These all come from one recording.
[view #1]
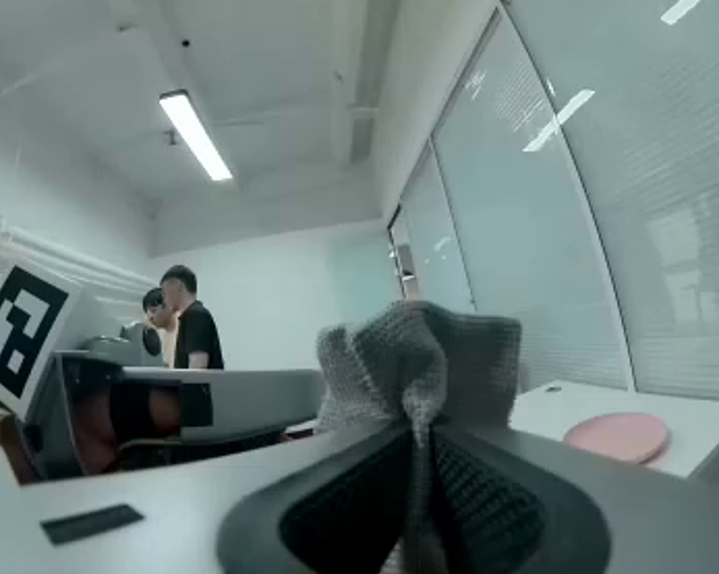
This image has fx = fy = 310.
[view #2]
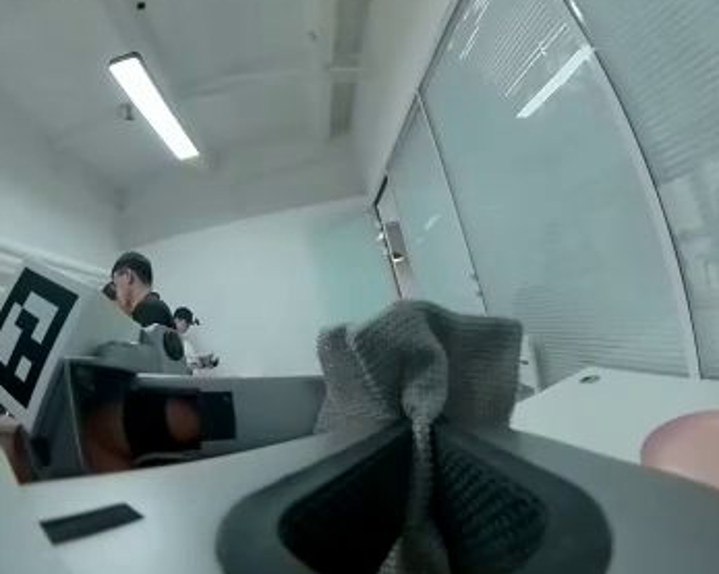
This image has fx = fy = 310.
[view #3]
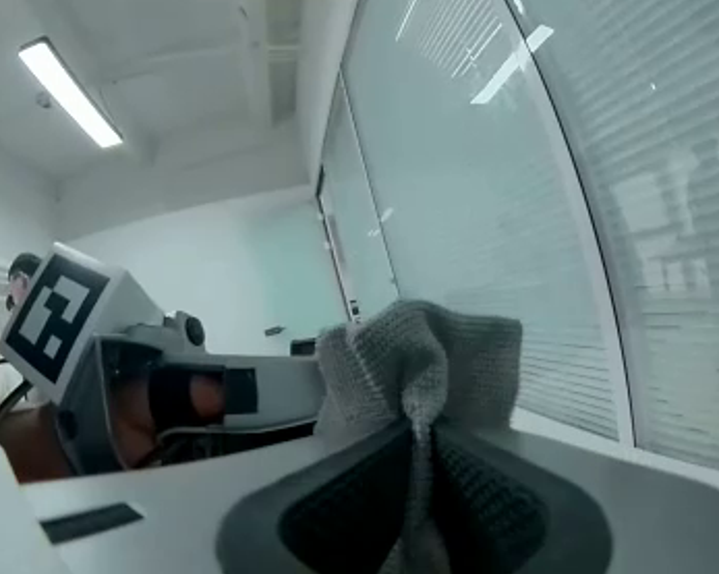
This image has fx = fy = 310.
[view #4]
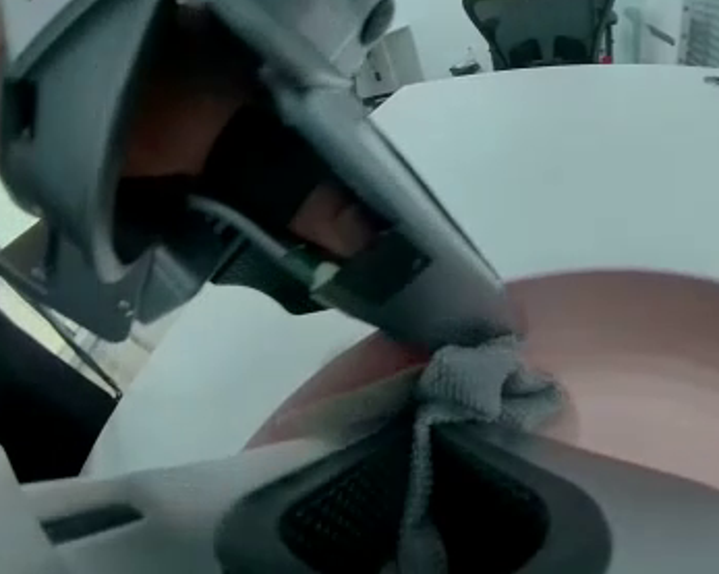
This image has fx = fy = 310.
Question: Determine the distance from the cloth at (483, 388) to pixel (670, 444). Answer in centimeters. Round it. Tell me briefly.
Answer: 8 cm

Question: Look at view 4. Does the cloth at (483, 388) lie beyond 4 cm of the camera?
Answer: yes

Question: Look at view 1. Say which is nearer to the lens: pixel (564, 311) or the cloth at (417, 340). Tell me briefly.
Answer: The cloth at (417, 340) is nearer the lens.

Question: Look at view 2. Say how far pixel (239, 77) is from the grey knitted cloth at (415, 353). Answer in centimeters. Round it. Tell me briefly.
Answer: roughly 331 cm

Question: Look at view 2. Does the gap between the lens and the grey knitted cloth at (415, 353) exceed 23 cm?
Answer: no

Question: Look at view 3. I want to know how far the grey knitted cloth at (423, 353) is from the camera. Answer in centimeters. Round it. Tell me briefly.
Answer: About 11 cm from the camera.

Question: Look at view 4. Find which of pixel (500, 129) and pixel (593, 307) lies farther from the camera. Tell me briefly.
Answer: Pixel (500, 129), I'd say.

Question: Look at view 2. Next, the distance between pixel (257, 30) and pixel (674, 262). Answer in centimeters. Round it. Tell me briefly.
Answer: It comes to 306 cm.

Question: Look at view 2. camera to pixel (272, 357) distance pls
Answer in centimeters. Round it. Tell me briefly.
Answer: 342 cm from the camera.

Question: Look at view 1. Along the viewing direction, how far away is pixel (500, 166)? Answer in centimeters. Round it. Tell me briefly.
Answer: 131 cm or so.

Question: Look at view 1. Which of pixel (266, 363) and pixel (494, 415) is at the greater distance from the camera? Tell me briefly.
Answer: I'd go with pixel (266, 363).

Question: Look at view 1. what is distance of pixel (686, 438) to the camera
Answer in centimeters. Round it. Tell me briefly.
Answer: 41 cm from the camera.

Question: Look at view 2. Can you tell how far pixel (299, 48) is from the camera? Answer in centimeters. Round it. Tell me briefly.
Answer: It's 240 cm away.

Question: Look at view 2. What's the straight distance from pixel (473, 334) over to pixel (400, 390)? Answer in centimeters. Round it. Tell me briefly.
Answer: They're about 3 cm apart.

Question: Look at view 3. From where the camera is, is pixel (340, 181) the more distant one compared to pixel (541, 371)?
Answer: yes

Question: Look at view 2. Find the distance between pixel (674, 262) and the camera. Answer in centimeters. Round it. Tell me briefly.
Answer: I'd say 52 cm.

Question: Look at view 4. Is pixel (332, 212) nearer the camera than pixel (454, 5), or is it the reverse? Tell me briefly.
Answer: Pixel (332, 212) is nearer the lens.

